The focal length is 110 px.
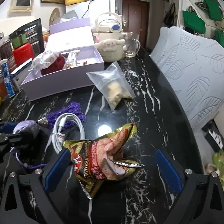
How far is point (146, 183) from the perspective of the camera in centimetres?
11.3

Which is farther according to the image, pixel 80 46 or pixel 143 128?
pixel 80 46

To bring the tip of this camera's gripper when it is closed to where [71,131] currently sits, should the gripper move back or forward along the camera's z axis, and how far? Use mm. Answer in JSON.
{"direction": "forward", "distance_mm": 44}

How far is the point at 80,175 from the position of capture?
9.3 cm

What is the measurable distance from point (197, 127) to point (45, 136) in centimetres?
41.6

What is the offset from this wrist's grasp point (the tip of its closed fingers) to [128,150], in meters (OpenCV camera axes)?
(0.021, 0.013, 0.022)

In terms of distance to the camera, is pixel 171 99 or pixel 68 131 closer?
pixel 68 131

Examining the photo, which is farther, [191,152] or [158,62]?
[158,62]

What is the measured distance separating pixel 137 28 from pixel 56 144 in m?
4.107

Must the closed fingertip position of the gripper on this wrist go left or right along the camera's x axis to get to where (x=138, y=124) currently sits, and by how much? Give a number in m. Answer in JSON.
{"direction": "right", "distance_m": 0.043}

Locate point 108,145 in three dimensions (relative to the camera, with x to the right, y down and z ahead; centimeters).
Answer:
(-0.3, 3.3, 10.2)

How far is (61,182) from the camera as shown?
0.113m

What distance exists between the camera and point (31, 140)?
0.421 feet

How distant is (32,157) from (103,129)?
0.453 ft

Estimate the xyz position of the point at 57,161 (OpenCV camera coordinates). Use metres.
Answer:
(-0.049, 0.043, 0.078)

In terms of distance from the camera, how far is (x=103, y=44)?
11.26 inches

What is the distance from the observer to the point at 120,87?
199 mm

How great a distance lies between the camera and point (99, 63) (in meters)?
0.226

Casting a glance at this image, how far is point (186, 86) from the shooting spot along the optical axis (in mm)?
312

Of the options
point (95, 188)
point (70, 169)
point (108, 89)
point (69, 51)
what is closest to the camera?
point (95, 188)

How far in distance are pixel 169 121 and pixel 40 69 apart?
1.215 feet

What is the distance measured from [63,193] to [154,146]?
15.3cm

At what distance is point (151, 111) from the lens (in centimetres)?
20.0

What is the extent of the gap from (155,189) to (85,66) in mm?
265

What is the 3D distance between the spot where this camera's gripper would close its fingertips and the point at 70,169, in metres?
0.073

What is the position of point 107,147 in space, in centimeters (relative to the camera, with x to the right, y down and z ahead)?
(-0.4, 3.5, 10.1)

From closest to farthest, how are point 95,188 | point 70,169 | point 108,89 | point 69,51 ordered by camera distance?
point 95,188, point 70,169, point 108,89, point 69,51
